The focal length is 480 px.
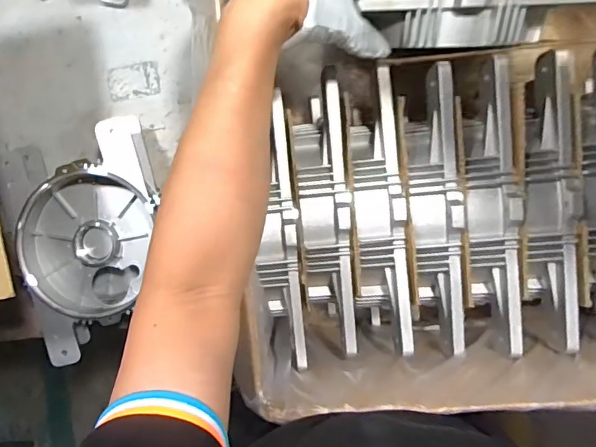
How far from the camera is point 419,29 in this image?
18.57 inches

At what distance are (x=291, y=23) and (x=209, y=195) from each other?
130 millimetres

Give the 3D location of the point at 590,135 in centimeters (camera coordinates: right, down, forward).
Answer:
(25.9, -7.8, 49.9)

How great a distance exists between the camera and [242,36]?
315mm

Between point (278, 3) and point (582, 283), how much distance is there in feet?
1.19

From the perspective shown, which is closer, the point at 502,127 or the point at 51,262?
the point at 502,127

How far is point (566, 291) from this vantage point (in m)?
0.48

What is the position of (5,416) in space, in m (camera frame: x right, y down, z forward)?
(-0.879, 0.582, 1.269)

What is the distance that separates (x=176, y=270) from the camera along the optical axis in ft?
0.98

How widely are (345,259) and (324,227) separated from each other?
0.116 ft

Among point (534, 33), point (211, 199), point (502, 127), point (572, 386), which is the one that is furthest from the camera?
point (534, 33)

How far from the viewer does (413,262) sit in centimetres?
45.7

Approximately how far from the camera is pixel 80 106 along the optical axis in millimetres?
627

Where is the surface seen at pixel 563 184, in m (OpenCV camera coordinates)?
(0.225, -0.032, 0.471)

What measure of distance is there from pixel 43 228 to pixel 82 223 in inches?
2.12

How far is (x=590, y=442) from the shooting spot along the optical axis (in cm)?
157.0

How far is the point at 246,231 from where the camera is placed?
13.08 inches

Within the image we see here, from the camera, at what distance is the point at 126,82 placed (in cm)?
62.7

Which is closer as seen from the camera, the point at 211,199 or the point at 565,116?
the point at 211,199

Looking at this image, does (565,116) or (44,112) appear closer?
(565,116)

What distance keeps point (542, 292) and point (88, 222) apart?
50.5 cm

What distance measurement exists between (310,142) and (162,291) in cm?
24.8

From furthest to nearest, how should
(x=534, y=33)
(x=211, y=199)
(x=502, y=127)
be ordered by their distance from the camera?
(x=534, y=33) → (x=502, y=127) → (x=211, y=199)
